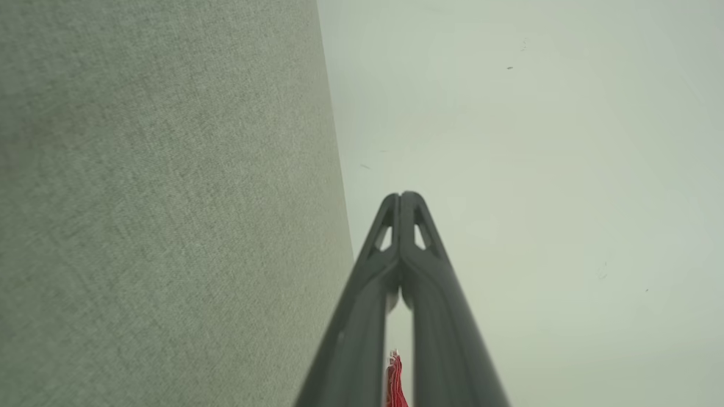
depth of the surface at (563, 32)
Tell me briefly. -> 34.8 cm from the camera.
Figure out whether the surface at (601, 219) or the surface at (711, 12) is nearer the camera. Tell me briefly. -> Pretty sure it's the surface at (711, 12).
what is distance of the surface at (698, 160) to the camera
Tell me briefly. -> 36.4 cm or so.
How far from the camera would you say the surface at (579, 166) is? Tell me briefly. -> That's 39.3 cm.
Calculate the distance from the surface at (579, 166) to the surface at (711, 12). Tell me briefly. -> ~20.1 cm
